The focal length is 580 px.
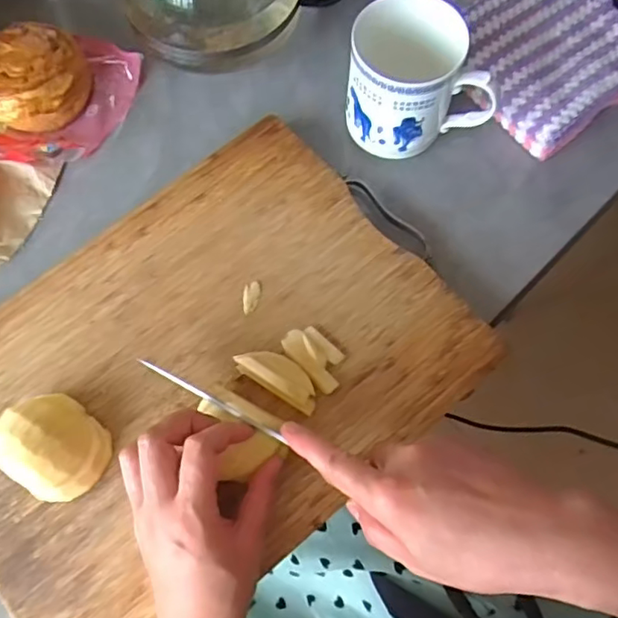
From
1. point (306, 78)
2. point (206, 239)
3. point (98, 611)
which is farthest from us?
point (306, 78)

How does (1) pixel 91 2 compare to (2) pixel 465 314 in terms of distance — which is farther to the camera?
(1) pixel 91 2

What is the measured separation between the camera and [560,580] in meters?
0.273

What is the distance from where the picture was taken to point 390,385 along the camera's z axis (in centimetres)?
41.6

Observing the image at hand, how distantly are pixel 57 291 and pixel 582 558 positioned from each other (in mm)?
388

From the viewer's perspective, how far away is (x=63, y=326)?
433 mm

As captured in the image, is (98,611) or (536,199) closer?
(98,611)

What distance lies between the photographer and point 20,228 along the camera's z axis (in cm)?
48.0

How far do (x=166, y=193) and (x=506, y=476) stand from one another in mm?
330

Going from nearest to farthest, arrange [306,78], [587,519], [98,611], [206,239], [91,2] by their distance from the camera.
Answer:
[587,519]
[98,611]
[206,239]
[306,78]
[91,2]

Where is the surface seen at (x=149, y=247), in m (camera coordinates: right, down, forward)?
(-0.125, -0.048, 0.452)

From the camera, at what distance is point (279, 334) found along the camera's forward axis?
0.432m

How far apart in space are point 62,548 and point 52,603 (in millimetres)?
34

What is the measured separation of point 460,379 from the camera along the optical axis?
0.416 m

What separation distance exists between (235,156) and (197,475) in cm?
26.6

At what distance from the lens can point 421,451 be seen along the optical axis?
1.031ft

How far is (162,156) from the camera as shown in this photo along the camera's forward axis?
0.500 metres

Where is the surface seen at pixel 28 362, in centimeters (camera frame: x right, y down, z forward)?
(-20.8, 4.0, 42.3)

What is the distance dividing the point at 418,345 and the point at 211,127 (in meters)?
0.265

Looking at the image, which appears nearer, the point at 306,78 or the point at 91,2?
the point at 306,78

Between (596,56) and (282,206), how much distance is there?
0.279 metres

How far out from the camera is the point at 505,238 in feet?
1.560

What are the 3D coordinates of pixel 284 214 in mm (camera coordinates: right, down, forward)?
(-20, -75, 463)
